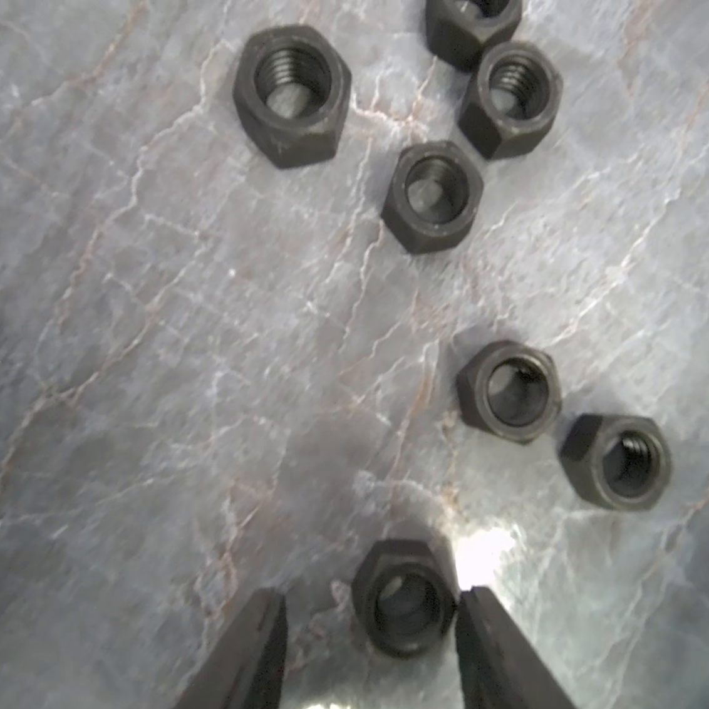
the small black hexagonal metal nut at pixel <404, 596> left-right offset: right by 1 cm
